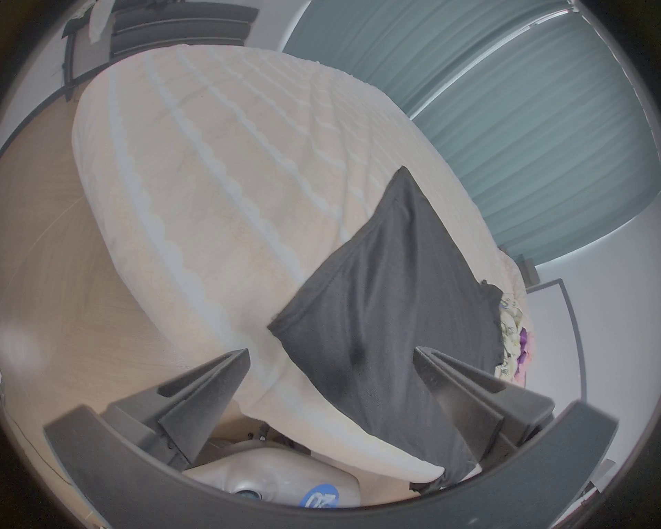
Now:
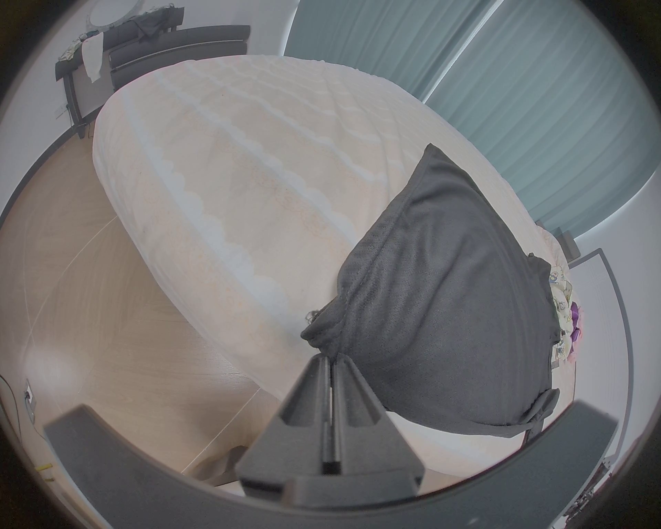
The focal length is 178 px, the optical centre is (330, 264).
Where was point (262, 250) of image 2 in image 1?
[213, 278]
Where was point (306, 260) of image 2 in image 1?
[249, 288]
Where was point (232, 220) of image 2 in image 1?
[190, 248]
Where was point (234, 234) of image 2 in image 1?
[190, 261]
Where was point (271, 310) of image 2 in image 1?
[217, 330]
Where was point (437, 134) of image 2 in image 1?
[412, 156]
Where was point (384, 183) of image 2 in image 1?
[337, 214]
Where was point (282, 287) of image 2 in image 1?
[227, 311]
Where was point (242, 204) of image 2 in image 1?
[200, 232]
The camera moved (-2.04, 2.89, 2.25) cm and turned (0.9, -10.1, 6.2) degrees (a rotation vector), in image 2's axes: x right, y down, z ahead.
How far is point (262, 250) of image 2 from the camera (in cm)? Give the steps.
Match in image 1: (213, 278)
Lens distortion: too large to triangulate
Depth by eye ≈ 10.7 cm
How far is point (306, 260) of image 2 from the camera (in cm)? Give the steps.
Match in image 1: (249, 288)
Lens distortion: small
Corrected for the turn = (249, 288) rotated by (-0.9, 10.1, -6.2) degrees = (287, 296)
Parallax in y = 296 - 260 = 36 px
Pixels from centre = 296 - 264 = 32 px
Depth = (focal length · move down - pixels from centre · move ahead) / parallax = (178 · 2.89 - 32 · 2.25) / 36 = (514.42 - 72) / 36 = 442.42 / 36 = 12.3 cm
